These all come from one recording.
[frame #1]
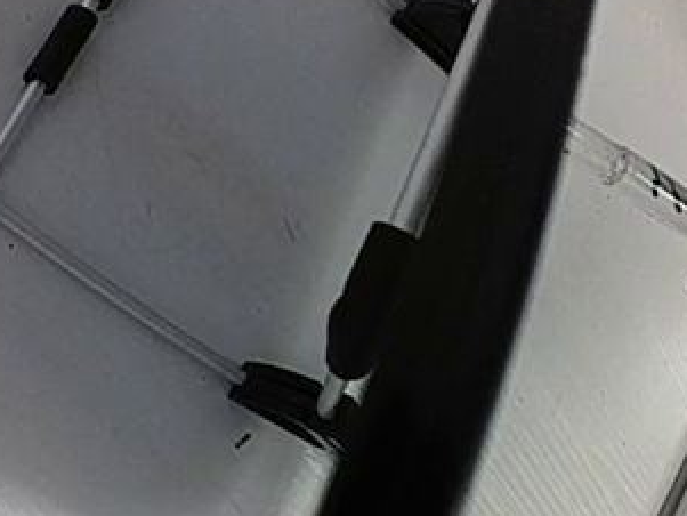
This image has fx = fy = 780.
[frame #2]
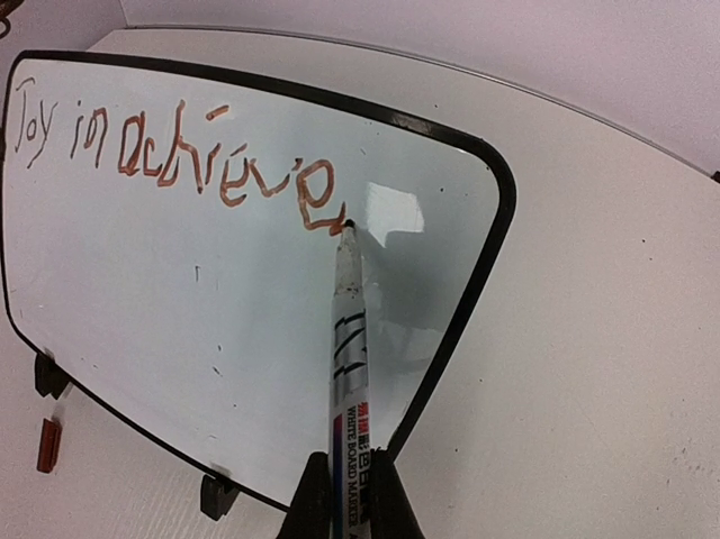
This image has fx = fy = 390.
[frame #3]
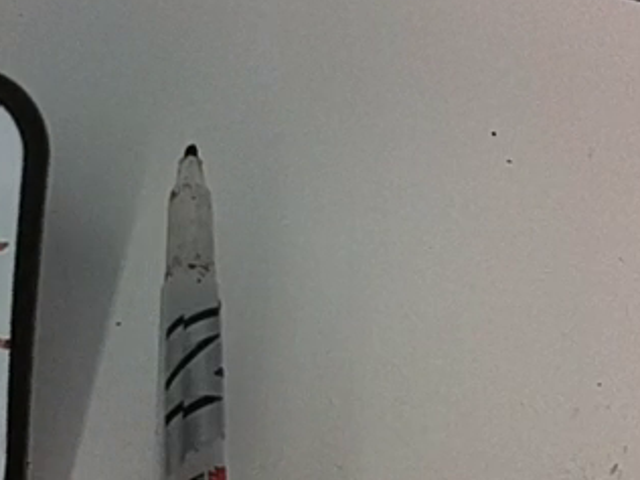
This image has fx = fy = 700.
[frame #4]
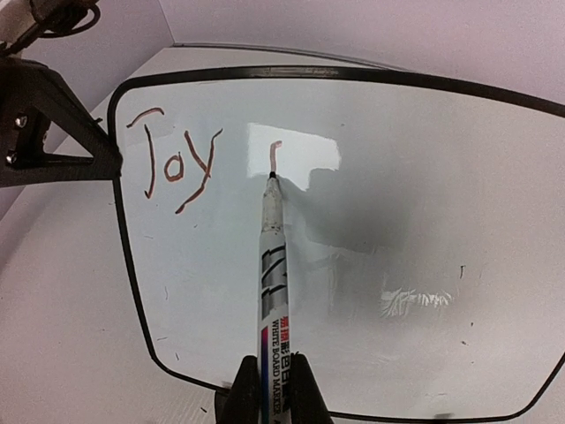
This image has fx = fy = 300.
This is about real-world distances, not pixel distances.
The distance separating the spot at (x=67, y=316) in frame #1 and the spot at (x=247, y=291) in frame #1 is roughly 6 cm.
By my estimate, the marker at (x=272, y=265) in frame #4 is 10 cm from the camera.
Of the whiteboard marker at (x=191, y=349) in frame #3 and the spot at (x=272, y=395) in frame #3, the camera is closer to the whiteboard marker at (x=191, y=349) in frame #3.
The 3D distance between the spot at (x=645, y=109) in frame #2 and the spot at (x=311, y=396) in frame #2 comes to 58 cm.
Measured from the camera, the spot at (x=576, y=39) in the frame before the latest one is 50 cm away.
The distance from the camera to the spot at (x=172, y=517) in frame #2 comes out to 20 cm.
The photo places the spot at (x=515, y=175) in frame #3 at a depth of 41 cm.
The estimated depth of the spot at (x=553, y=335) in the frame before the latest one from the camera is 36 cm.
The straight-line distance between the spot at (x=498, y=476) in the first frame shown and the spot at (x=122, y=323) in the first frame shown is 17 cm.
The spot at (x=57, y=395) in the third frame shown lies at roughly 29 cm from the camera.
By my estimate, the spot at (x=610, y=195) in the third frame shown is 42 cm from the camera.
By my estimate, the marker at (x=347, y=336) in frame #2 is 10 cm from the camera.
